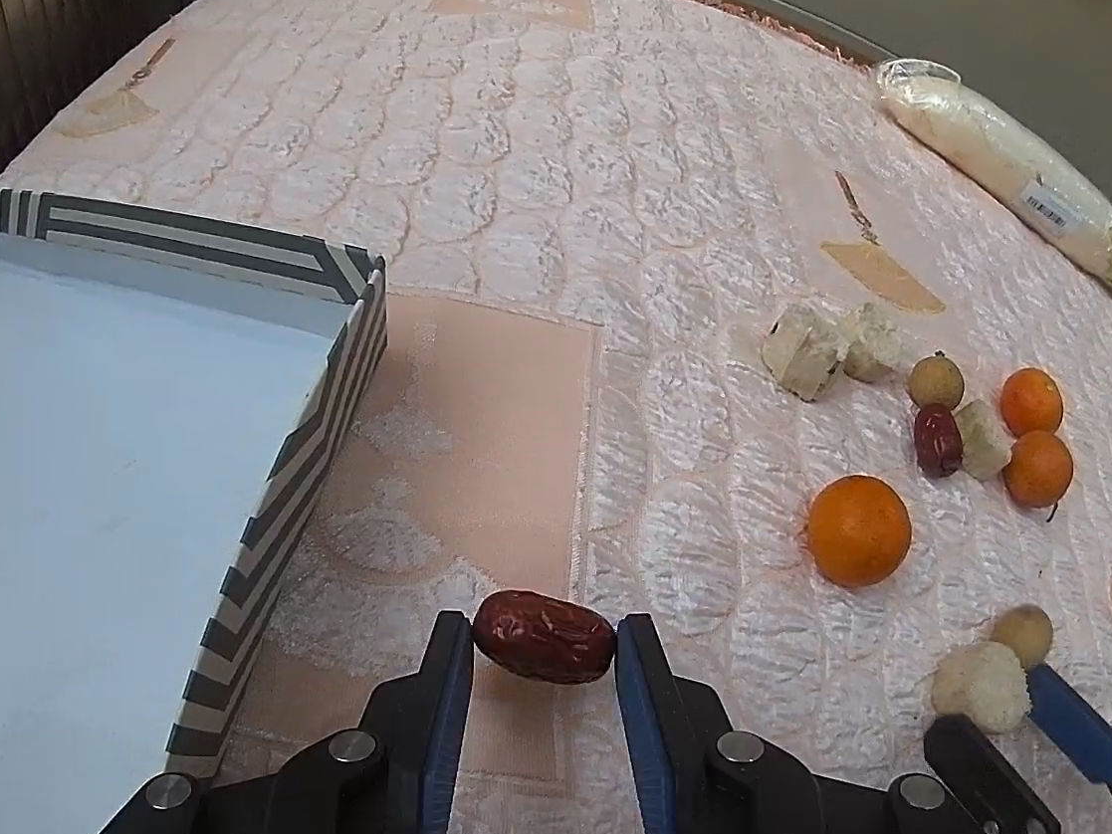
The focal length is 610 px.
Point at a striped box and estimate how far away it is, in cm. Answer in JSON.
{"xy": [311, 475], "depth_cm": 13.1}
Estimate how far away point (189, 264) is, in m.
0.148
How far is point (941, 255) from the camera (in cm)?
27.4
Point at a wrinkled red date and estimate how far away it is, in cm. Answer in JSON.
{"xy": [540, 647], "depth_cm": 11.4}
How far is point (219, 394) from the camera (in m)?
0.152
